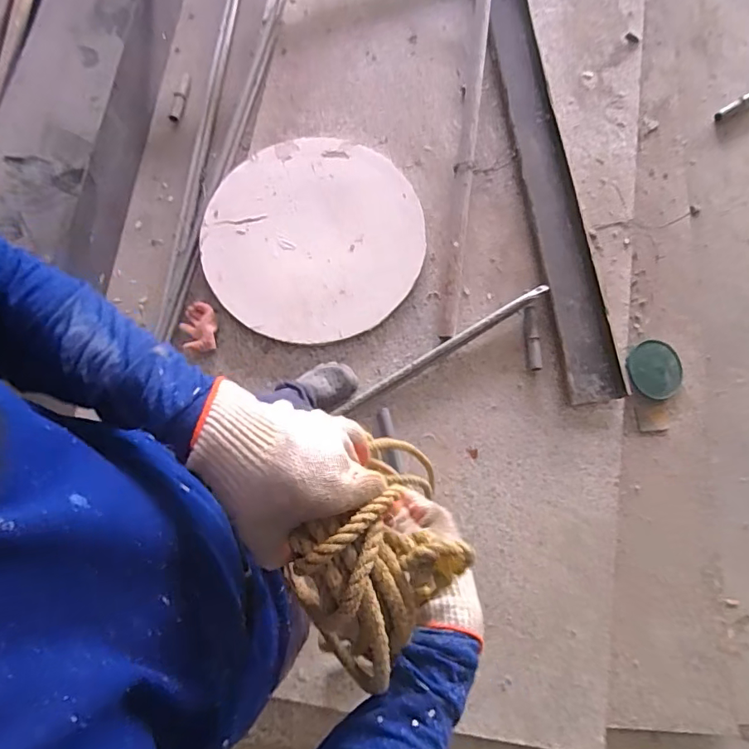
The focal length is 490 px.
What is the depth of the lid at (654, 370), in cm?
142.5
